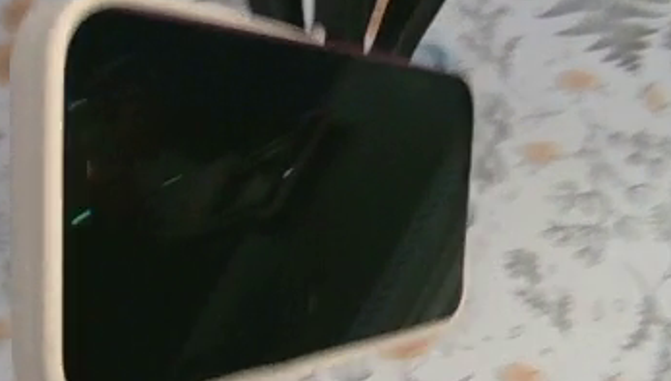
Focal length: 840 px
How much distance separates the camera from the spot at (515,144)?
roughly 510 mm
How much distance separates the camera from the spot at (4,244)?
roughly 474 mm
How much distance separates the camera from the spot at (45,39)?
roughly 128 mm
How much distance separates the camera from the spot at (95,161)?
roughly 133 mm
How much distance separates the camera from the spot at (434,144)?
roughly 228 mm
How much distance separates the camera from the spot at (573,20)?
roughly 556 mm
